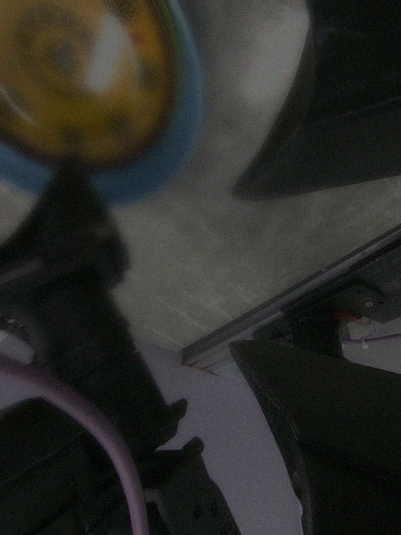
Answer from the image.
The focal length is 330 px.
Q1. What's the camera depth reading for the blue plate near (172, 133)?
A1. 25 centimeters

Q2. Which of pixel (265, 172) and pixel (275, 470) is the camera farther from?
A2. Pixel (275, 470)

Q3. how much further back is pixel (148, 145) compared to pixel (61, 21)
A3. 6 centimeters

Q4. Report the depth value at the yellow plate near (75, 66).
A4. 21 centimeters

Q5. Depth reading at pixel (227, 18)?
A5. 20 centimeters

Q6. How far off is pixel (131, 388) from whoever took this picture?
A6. 18 centimeters

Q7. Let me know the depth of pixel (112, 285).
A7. 24 centimeters

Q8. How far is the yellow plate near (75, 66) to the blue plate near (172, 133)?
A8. 8 centimeters

